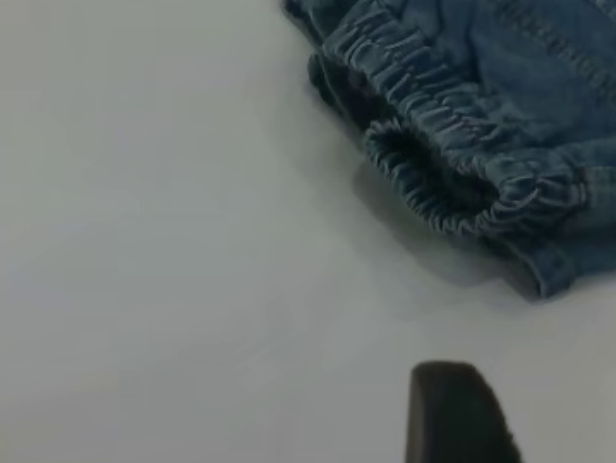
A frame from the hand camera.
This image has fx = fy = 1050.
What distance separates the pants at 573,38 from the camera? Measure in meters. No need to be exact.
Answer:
Maybe 0.55 m.
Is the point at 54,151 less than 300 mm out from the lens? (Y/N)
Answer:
N
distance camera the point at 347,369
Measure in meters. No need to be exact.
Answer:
Around 0.49 m.
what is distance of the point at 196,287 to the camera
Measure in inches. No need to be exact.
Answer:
Approximately 20 in.
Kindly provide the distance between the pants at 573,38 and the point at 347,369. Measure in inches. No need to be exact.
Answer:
Somewhere around 8 in.
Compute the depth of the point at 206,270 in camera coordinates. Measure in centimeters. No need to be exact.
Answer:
Estimated at 51 cm.
